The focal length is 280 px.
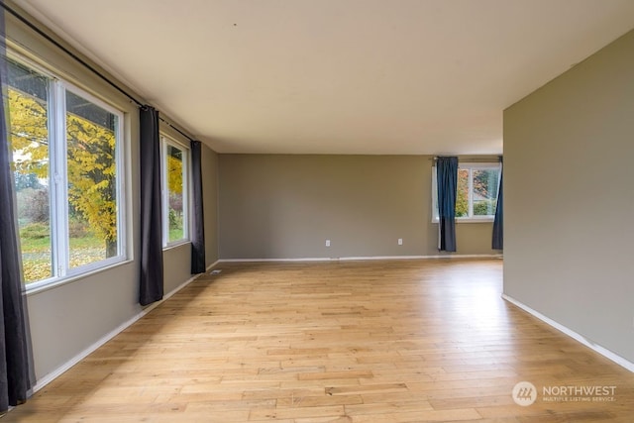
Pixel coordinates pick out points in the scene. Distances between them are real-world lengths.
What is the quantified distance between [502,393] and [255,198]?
4981mm

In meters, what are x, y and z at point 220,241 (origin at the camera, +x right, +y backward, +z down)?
(-2.03, -5.81, 0.63)

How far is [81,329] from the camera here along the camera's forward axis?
2098 mm

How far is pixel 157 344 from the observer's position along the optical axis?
2307mm

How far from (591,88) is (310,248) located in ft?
15.3

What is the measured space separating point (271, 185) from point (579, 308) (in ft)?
16.0

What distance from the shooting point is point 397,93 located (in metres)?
2.81

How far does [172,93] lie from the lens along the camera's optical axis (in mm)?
2811

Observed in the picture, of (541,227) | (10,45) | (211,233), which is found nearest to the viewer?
(10,45)

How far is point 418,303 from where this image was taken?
3230mm

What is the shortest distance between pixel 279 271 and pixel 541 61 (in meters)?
4.25

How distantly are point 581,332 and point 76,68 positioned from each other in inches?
178

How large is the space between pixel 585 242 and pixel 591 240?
0.19 ft

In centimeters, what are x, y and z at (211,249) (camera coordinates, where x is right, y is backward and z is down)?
(-204, -533, 73)

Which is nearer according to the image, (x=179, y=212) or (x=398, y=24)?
(x=398, y=24)

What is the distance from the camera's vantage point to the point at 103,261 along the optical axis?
8.02 ft

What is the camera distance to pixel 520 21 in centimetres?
172

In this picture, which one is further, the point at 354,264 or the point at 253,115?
the point at 354,264

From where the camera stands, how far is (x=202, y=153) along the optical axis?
4.86 metres

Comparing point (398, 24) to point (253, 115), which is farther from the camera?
point (253, 115)

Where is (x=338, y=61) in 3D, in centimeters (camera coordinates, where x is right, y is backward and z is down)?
(17, -219, -119)

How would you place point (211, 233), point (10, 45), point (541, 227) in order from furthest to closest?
point (211, 233), point (541, 227), point (10, 45)

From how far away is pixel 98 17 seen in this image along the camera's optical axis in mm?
1695
